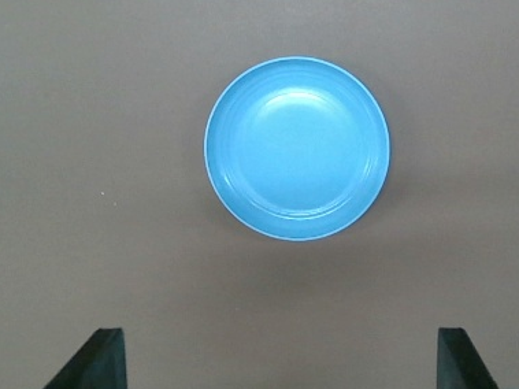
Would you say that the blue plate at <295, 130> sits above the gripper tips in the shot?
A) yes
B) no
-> A)
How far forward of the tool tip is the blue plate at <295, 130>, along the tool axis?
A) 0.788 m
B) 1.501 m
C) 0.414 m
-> C)
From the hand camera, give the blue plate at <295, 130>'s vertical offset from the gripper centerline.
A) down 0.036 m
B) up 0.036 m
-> B)
